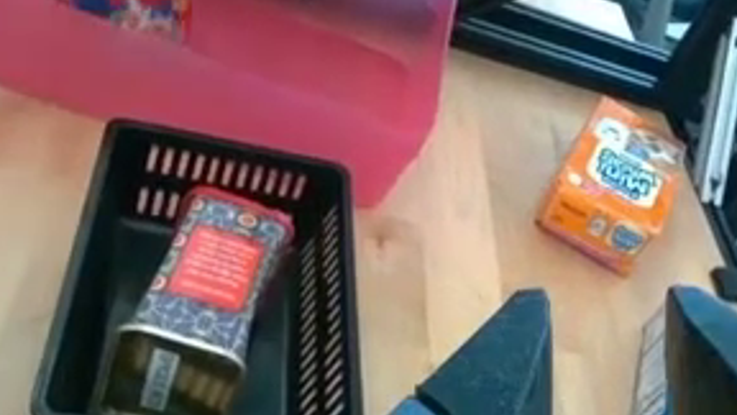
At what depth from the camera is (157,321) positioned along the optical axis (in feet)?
1.025

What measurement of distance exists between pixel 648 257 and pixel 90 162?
1.116ft

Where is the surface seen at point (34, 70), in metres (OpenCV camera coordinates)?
(-0.163, -0.069, 0.449)

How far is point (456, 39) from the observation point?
637 millimetres

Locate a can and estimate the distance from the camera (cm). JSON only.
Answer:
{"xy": [200, 280], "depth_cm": 32.8}

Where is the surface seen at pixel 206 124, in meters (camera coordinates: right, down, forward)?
(-0.081, -0.043, 0.448)

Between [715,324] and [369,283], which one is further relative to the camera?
[369,283]

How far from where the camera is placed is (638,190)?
50.9 centimetres

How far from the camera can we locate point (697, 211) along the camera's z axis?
59.4cm

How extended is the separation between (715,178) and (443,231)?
25.6 centimetres

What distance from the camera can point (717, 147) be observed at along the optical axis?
2.012 ft

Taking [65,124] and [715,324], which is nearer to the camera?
[715,324]

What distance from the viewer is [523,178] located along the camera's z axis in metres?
0.552

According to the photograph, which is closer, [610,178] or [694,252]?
[610,178]

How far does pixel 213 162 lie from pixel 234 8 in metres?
0.201

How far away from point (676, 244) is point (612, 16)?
0.299 metres

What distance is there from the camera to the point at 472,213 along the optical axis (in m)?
0.510

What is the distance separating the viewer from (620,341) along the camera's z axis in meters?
0.472
